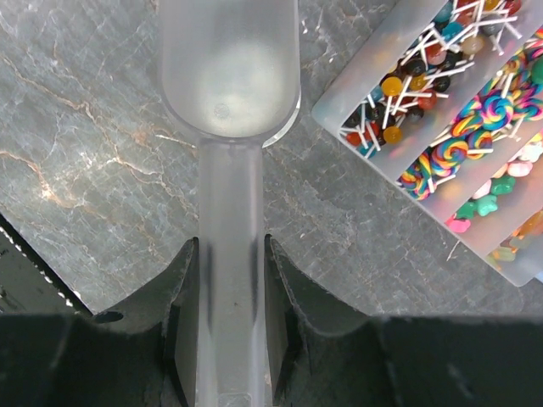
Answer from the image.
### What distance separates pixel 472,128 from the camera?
29.9 cm

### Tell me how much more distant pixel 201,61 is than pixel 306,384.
7.2 cm

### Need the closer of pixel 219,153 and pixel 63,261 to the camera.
pixel 219,153

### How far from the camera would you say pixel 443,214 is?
33.6 cm

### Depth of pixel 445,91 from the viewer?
30.0 cm

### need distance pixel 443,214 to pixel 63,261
34.4 cm

